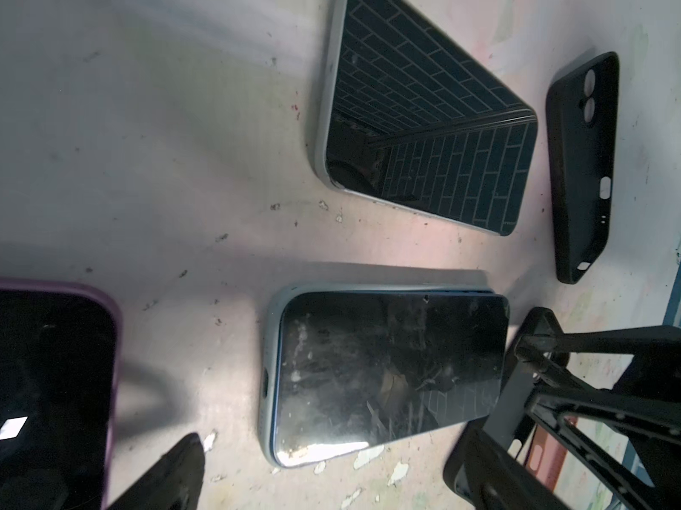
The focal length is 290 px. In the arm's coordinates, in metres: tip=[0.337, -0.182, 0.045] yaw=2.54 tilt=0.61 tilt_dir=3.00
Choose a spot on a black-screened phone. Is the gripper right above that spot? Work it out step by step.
Black-screened phone: at (386, 366)
Where the gripper would land: (297, 404)
Error right in the image ≈ 0.044 m
Error up in the image ≈ 0.003 m
Image right, in the arm's axes = (cos(yaw), sin(yaw)) = (cos(2.54), sin(2.54)) = (-0.824, 0.566)
Image up, in the arm's axes = (-sin(yaw), cos(yaw)) = (-0.566, -0.824)
Move = error right × image right + error up × image up = 0.044 × (-0.824, 0.566) + 0.003 × (-0.566, -0.824) = (-0.038, 0.022) m
New position = tip + move = (0.337, -0.182) + (-0.038, 0.022) = (0.299, -0.160) m
Distance to move = √((-0.038)² + 0.022²) = 0.044 m
Lined up (within 0.02 m)? 0.044 ≥ 0.02, so no
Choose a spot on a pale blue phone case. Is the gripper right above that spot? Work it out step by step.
Pale blue phone case: at (271, 353)
Where the gripper would land: (297, 404)
Error right in the image ≈ -0.008 m
Error up in the image ≈ 0.020 m
Image right, in the arm's axes = (cos(yaw), sin(yaw)) = (cos(2.54), sin(2.54)) = (-0.824, 0.566)
Image up, in the arm's axes = (-sin(yaw), cos(yaw)) = (-0.566, -0.824)
Move = error right × image right + error up × image up = -0.008 × (-0.824, 0.566) + 0.020 × (-0.566, -0.824) = (-0.005, -0.021) m
New position = tip + move = (0.337, -0.182) + (-0.005, -0.021) = (0.332, -0.203) m
Distance to move = √((-0.005)² + (-0.021)²) = 0.022 m
Lined up (within 0.02 m)? 0.022 ≥ 0.02, so no
